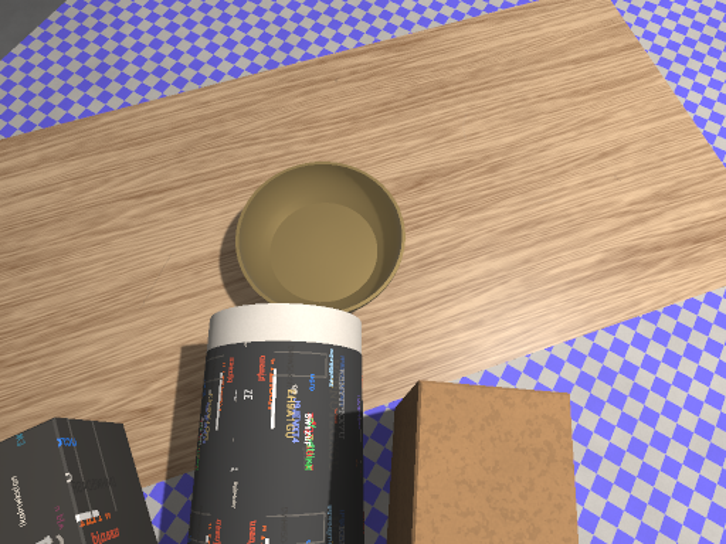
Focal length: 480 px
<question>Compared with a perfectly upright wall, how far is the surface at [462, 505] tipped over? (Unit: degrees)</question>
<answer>90 degrees</answer>
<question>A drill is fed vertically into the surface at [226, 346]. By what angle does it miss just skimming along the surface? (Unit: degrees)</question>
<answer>55 degrees</answer>
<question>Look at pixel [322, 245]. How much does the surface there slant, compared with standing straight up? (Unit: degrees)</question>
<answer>90 degrees</answer>
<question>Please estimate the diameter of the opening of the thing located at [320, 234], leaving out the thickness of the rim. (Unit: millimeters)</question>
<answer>83 mm</answer>
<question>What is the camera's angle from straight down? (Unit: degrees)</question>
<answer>20 degrees</answer>
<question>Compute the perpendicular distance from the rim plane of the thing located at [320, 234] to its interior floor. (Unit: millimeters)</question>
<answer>22 mm</answer>
